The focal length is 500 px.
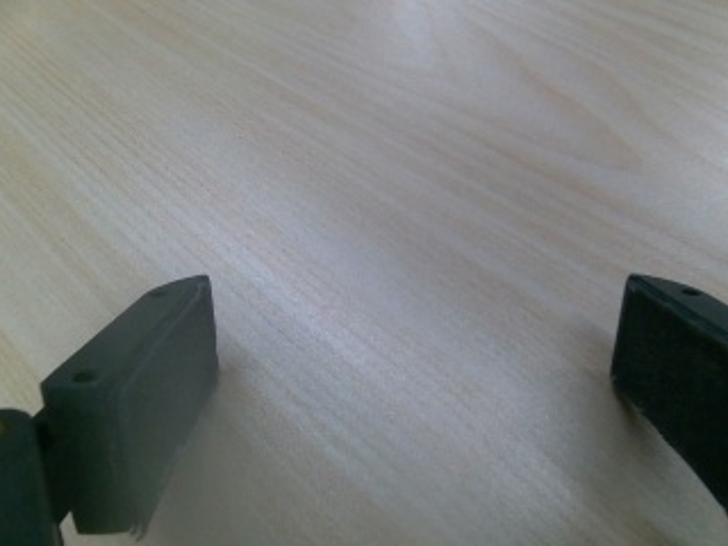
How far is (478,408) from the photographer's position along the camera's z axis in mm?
100

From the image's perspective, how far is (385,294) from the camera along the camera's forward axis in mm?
113

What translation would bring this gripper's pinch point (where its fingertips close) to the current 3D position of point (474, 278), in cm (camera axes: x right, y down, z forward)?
(1.5, -0.5, 0.2)

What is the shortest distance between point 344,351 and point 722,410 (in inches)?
2.63

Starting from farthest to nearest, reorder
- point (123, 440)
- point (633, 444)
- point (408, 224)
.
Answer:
1. point (408, 224)
2. point (633, 444)
3. point (123, 440)

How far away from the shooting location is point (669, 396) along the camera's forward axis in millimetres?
76

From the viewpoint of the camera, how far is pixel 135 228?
123mm

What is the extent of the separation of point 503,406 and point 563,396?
0.041 ft

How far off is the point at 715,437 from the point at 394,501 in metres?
0.054

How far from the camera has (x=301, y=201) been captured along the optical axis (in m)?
0.125

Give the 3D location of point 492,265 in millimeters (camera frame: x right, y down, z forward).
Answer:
(30, -2, 116)

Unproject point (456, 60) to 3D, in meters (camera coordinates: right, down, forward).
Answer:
(0.028, -0.064, 0.149)

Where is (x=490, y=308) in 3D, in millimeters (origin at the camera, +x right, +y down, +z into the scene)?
(28, 8, 111)

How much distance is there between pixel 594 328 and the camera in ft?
0.354

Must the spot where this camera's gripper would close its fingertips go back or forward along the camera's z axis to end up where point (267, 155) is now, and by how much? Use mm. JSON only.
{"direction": "forward", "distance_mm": 20}

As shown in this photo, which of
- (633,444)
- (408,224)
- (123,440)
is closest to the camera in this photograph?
(123,440)

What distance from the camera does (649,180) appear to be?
0.413 ft

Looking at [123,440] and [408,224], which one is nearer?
[123,440]

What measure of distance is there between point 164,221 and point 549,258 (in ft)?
0.309

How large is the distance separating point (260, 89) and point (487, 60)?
69 millimetres

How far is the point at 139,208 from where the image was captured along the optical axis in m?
0.125

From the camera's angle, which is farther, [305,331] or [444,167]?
[444,167]

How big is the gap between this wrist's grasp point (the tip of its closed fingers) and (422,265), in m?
0.010

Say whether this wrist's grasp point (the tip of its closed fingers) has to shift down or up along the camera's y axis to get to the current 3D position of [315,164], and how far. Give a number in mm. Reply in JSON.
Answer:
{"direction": "up", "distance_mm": 35}

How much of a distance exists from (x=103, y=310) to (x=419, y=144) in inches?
3.47

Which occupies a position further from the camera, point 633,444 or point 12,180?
point 12,180

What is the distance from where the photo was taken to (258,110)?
140mm
